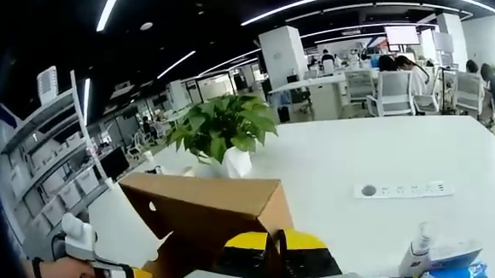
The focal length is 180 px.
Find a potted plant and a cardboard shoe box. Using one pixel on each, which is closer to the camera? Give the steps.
Potted plant: at (221, 130), depth ~ 54.3 cm
Cardboard shoe box: at (182, 198), depth ~ 13.5 cm
Depths: 13.5 < 54.3
Answer: cardboard shoe box
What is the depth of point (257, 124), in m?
0.575
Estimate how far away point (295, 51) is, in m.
4.848
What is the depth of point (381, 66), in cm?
178.3
